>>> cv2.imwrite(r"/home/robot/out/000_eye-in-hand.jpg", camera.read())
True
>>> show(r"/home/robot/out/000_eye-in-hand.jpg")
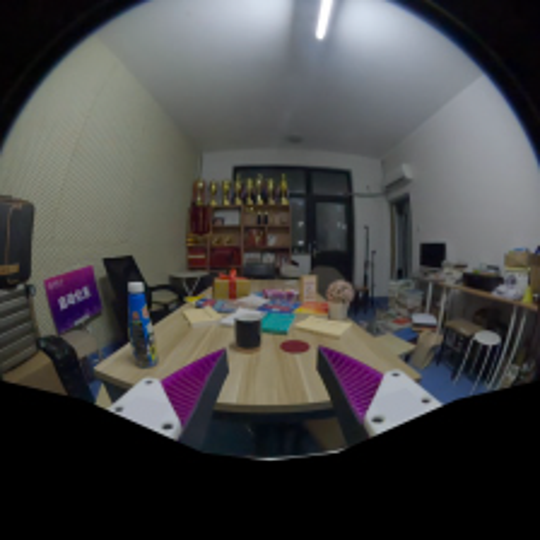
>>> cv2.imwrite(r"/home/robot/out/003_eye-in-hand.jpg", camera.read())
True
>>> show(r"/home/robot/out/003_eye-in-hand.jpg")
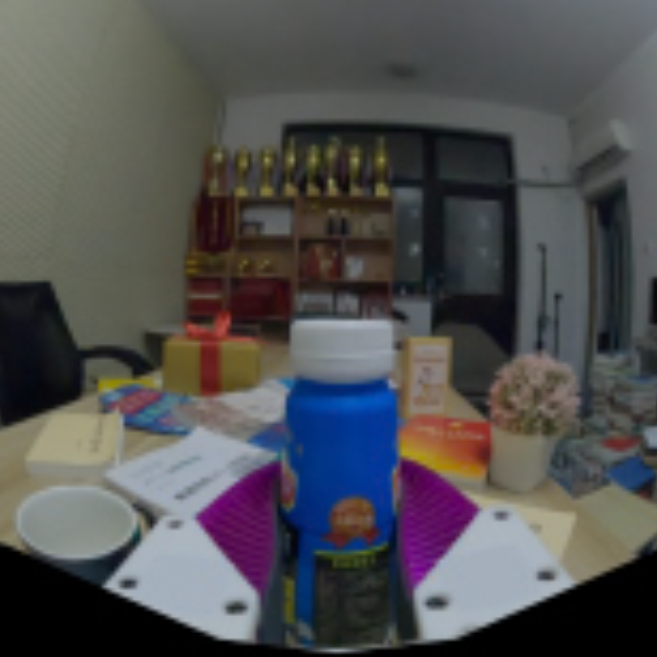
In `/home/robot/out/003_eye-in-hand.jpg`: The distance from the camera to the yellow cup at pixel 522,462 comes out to 0.3 metres.
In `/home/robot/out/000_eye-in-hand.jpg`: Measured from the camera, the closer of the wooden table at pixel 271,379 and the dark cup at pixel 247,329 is the wooden table.
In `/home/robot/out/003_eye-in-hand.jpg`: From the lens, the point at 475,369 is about 2.8 metres away.
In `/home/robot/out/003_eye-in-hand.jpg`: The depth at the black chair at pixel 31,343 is 1.2 metres.
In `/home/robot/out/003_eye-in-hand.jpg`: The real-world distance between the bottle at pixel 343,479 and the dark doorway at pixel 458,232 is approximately 3.7 metres.
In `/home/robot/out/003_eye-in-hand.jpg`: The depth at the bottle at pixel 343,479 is 0.1 metres.
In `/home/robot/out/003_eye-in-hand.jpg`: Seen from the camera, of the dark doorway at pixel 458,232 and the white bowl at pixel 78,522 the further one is the dark doorway.
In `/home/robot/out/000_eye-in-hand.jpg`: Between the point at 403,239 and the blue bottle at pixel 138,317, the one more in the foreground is the blue bottle at pixel 138,317.
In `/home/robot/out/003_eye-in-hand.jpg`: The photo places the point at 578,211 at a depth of 3.3 metres.
